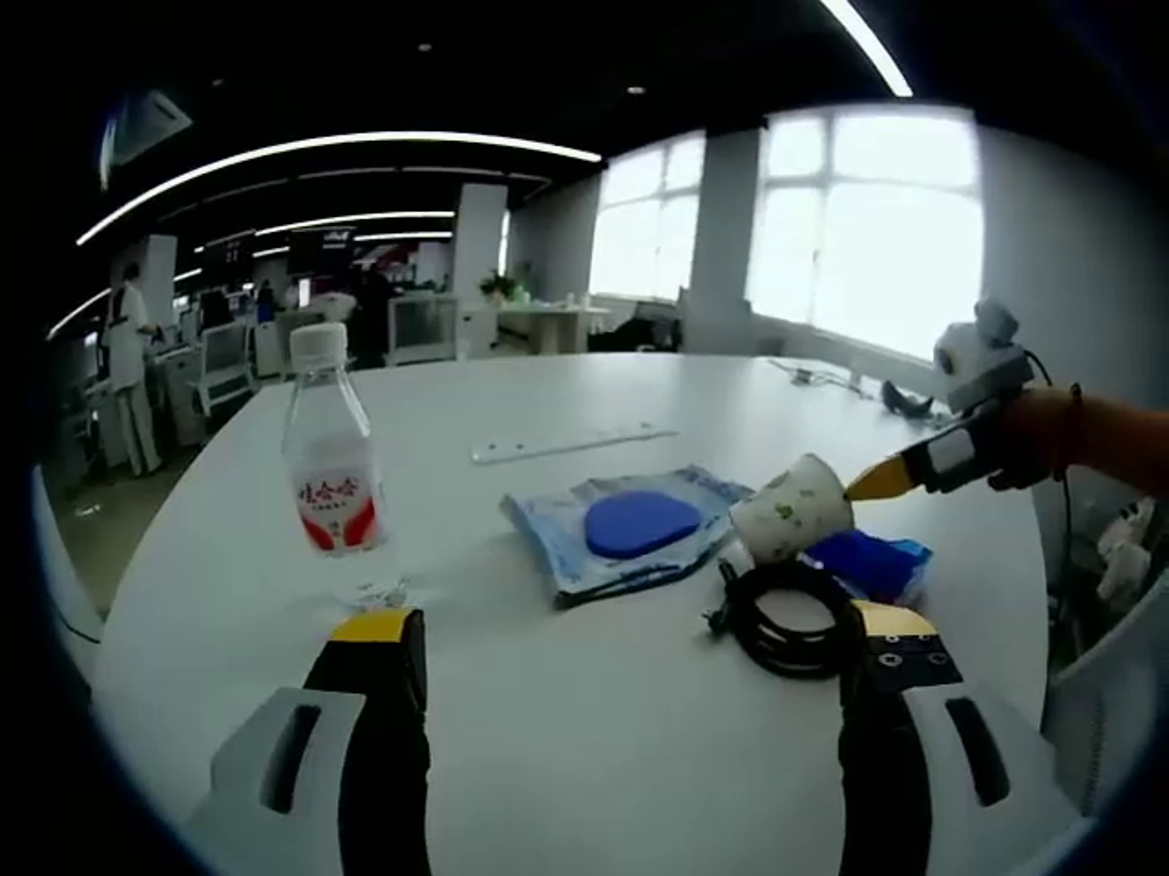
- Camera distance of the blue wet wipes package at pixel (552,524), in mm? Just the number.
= 302
